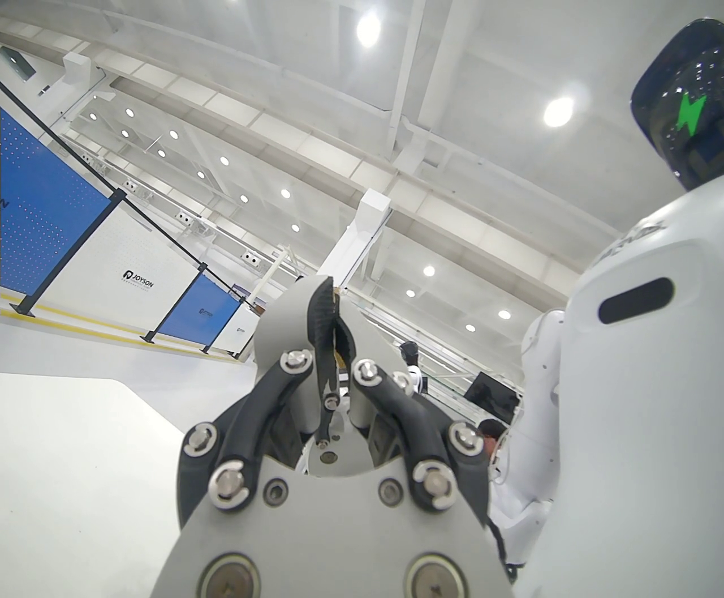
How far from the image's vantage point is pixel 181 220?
232.86 inches

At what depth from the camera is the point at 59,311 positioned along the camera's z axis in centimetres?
208.6

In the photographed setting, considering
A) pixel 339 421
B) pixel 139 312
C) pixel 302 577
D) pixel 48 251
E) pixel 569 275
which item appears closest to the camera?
pixel 302 577

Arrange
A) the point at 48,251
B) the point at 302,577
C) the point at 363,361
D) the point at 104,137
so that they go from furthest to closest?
the point at 104,137, the point at 48,251, the point at 363,361, the point at 302,577

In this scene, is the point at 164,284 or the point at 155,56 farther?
the point at 155,56

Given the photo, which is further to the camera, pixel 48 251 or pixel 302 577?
pixel 48 251

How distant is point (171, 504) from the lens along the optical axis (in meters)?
0.40

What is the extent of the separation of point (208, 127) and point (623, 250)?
21.365 feet

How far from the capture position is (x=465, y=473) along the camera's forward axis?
0.06m

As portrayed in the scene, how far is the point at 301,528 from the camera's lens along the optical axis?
0.05 m

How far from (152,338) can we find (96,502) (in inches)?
139.05

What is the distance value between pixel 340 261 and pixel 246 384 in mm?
2374

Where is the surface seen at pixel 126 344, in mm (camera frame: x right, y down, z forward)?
(-2157, 420, 2618)

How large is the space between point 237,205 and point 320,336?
7246 millimetres

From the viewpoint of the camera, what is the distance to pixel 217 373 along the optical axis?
12.259ft

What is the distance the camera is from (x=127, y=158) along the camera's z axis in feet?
20.06

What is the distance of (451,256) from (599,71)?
2.72m

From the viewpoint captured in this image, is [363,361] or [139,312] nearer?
[363,361]

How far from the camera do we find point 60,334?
6.255 feet

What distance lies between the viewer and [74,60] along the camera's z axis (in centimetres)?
451.7

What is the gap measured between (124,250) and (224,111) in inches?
140.93

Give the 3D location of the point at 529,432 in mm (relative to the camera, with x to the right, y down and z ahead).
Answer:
(290, 202, 406)

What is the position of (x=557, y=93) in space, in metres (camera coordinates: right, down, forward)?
(1.850, -1.796, 2.145)
